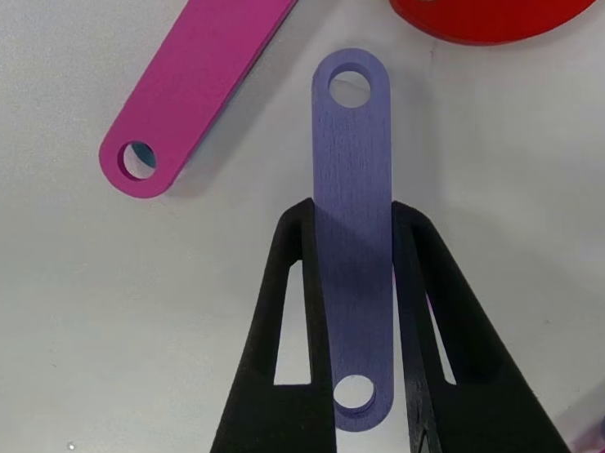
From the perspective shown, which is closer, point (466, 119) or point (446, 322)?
point (446, 322)

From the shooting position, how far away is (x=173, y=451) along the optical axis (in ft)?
0.528

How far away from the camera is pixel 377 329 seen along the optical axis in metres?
0.121

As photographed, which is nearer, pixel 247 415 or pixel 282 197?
pixel 247 415

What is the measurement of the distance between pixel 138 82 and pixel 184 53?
13 mm

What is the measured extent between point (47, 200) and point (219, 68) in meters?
0.062

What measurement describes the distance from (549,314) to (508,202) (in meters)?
0.035

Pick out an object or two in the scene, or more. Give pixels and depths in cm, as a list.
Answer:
- pink bar [212, 61]: 12.7 cm
- short purple bar [352, 193]: 11.7 cm

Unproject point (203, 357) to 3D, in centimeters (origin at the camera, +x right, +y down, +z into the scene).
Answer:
(-2.9, 3.9, 15.4)

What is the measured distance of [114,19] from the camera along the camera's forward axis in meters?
0.135

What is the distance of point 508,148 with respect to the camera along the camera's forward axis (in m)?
0.139

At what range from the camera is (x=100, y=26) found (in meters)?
0.136

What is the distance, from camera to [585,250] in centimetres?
14.4

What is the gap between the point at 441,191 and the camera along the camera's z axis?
14.2 centimetres

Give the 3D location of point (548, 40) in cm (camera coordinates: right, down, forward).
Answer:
(6.3, -4.7, 13.3)

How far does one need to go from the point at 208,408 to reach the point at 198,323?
0.027 metres

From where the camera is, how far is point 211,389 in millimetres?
156

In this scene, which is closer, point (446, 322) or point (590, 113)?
point (446, 322)
